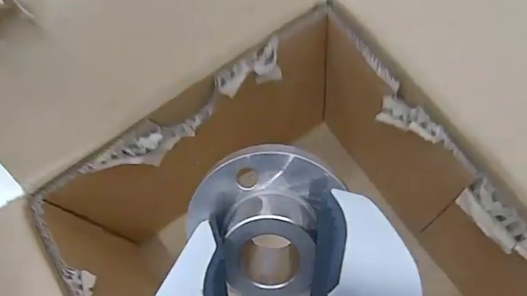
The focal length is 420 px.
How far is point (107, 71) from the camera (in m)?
0.255
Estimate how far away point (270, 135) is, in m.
0.385
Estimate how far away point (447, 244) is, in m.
0.330
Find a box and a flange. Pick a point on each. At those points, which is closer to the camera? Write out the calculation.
Box: at (519, 35), depth: about 24.1 cm
Flange: at (251, 177), depth: about 12.7 cm
Compare the depths: 12.7 < 24.1
Answer: flange
